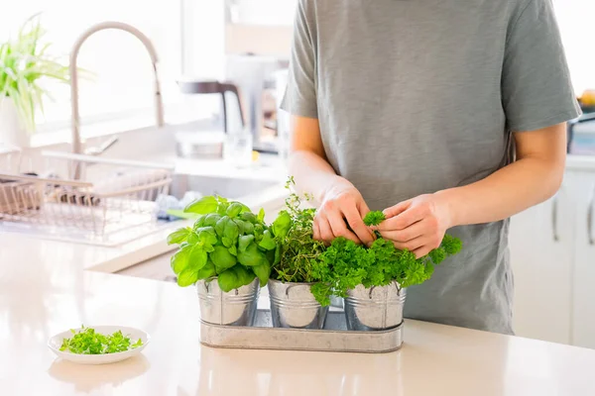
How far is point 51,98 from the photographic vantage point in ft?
8.13

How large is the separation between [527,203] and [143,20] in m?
2.46

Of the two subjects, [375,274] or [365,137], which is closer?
[375,274]

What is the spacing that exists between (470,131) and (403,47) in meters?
0.18

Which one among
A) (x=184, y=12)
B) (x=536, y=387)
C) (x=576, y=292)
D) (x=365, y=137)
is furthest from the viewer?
(x=184, y=12)

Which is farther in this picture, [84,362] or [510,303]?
[510,303]

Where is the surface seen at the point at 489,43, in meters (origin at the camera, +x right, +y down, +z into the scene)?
(0.31, -0.25, 1.38)

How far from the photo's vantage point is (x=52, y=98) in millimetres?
2482

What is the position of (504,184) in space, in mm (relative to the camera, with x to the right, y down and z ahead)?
(322, -21, 1353)

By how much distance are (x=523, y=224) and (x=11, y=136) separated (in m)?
1.79

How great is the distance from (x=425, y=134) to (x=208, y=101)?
7.91 feet

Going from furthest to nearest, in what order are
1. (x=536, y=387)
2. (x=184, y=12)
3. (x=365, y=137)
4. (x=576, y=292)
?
(x=184, y=12), (x=576, y=292), (x=365, y=137), (x=536, y=387)

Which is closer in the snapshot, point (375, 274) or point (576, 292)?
point (375, 274)

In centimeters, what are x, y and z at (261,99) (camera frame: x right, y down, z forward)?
(-14, -38, 334)

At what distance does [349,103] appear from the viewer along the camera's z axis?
147cm

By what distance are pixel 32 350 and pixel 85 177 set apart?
4.17 ft

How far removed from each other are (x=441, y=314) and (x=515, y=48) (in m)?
0.46

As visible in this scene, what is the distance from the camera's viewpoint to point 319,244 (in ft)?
3.87

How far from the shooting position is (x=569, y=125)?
3.09 m

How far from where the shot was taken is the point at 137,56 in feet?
11.2

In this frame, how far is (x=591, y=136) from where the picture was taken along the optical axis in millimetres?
3127

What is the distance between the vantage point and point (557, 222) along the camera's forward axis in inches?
122

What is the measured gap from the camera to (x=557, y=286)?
10.2 ft
